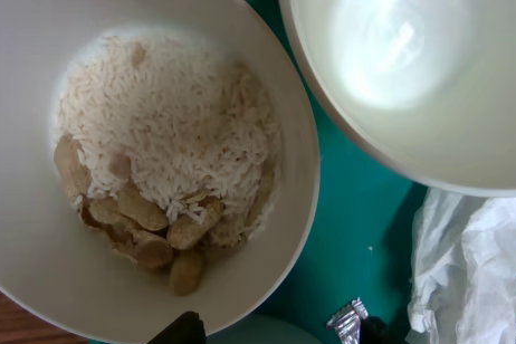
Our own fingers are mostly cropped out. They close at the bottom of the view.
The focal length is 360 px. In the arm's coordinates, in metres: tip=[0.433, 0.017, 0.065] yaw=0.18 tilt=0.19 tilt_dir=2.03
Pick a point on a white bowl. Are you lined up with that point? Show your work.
White bowl: at (5, 44)
Going straight down, the gripper lands at: (282, 297)
Offset right in the picture: about -0.087 m
Offset up in the picture: about 0.074 m
Picture right, in the arm's axes = (cos(yaw), sin(yaw)) = (cos(0.18), sin(0.18)) = (0.984, 0.179)
Picture up, in the arm's axes = (-sin(yaw), cos(yaw)) = (-0.179, 0.984)
Move = offset right * picture right + offset up * picture up = -0.087 * (0.984, 0.179) + 0.074 * (-0.179, 0.984) = (-0.099, 0.057) m
Target = tip + move = (0.433, 0.017) + (-0.099, 0.057) = (0.334, 0.074) m
Length of the move = sqrt((-0.099)^2 + 0.057^2) = 0.114 m
Lined up (within 0.02 m)? 0.114 >= 0.02, so no
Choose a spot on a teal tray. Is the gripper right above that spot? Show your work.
Teal tray: at (352, 266)
Going straight down, the gripper lands at: (282, 297)
Offset right in the picture: about 0.028 m
Offset up in the picture: about -0.012 m (measured parallel to the ground, though from here the point appears above the landing spot)
Picture right, in the arm's axes = (cos(yaw), sin(yaw)) = (cos(0.18), sin(0.18)) = (0.984, 0.179)
Picture up, in the arm's axes = (-sin(yaw), cos(yaw)) = (-0.179, 0.984)
Move = offset right * picture right + offset up * picture up = 0.028 * (0.984, 0.179) + (-0.012) * (-0.179, 0.984) = (0.030, -0.007) m
Target = tip + move = (0.433, 0.017) + (0.030, -0.007) = (0.463, 0.010) m
Length of the move = sqrt(0.030^2 + (-0.007)^2) = 0.031 m
Lined up (within 0.02 m)? 0.031 >= 0.02, so no
